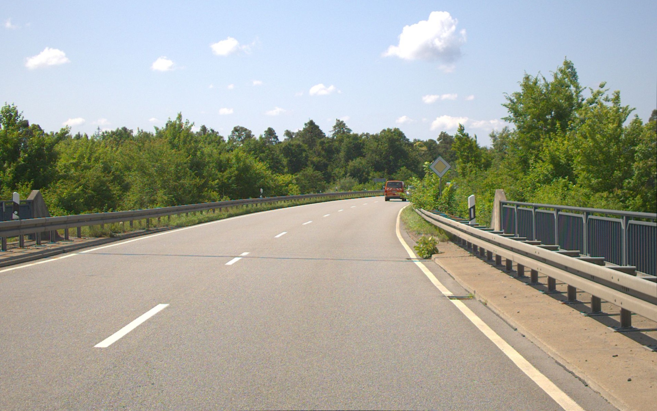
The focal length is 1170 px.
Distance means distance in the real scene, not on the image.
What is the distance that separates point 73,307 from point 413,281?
644 centimetres

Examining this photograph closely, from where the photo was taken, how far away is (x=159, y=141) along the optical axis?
68.1 metres

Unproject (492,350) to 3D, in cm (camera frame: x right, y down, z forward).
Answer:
(156, 139, 1100)

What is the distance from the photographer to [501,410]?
26.5 feet

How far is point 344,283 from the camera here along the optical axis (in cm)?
1888

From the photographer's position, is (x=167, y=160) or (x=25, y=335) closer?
(x=25, y=335)

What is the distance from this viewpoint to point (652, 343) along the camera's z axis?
10798 mm

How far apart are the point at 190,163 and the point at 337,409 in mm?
57035

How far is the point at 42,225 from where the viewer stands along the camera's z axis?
25.1 m

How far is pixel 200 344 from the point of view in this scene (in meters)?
11.3

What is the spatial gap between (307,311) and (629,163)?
25170 millimetres

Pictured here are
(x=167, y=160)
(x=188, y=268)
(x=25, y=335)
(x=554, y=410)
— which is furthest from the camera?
(x=167, y=160)

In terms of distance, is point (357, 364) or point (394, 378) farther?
point (357, 364)

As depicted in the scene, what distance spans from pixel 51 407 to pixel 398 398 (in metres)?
2.46

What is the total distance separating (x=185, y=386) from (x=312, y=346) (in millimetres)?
2450

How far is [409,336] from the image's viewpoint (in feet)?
39.0

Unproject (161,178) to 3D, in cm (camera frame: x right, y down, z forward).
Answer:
(-887, -119, 6310)

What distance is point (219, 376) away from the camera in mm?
9498

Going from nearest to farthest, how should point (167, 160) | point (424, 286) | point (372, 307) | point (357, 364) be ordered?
1. point (357, 364)
2. point (372, 307)
3. point (424, 286)
4. point (167, 160)

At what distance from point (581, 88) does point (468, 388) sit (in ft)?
129

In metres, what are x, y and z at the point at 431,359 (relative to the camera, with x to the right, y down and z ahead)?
(0.95, 1.41, 10.54)

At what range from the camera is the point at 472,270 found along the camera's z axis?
20.7 metres

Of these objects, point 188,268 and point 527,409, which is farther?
point 188,268
